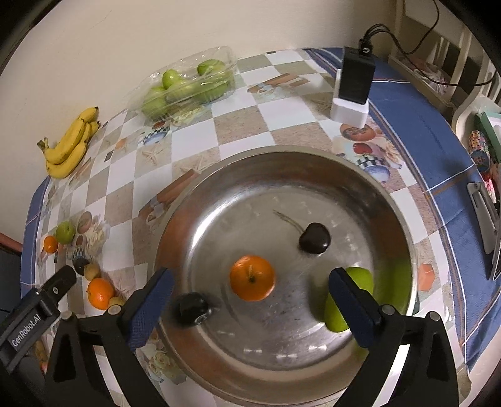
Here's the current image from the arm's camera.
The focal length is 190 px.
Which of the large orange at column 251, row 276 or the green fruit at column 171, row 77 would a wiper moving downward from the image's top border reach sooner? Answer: the green fruit
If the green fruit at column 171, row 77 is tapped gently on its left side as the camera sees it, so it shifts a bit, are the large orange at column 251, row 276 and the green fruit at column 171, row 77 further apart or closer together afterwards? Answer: closer together
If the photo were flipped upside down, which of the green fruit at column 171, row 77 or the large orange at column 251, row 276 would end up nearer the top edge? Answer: the large orange
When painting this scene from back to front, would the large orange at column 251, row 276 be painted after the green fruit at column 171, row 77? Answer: yes
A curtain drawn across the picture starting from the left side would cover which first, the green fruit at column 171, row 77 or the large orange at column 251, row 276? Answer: the green fruit
